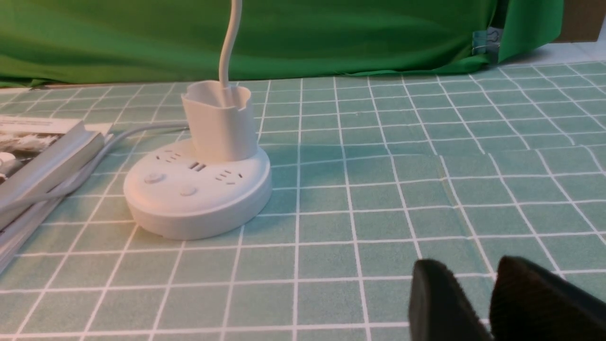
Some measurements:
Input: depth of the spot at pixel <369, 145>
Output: about 18.1 in
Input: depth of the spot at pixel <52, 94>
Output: about 23.5 in
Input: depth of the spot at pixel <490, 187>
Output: about 15.4 in
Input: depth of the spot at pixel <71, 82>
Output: about 24.2 in
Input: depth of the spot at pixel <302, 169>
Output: about 16.9 in
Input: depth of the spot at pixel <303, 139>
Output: about 18.8 in
